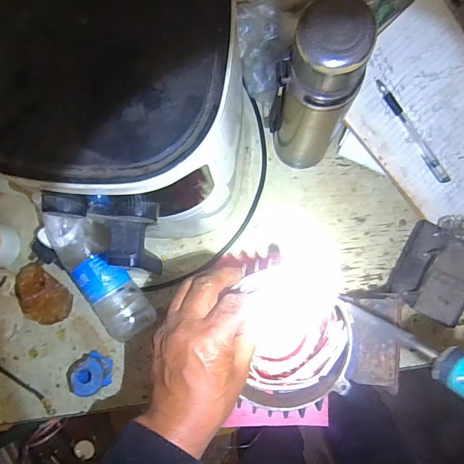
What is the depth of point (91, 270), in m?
0.478
